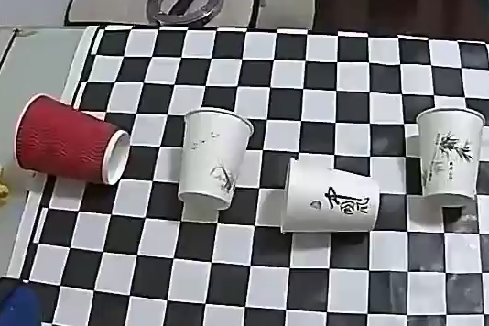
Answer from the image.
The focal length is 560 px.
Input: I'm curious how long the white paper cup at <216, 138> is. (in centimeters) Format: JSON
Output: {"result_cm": 9.5}
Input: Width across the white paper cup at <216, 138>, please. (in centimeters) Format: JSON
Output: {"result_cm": 5.8}
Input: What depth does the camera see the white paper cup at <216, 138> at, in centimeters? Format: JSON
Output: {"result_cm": 53.9}
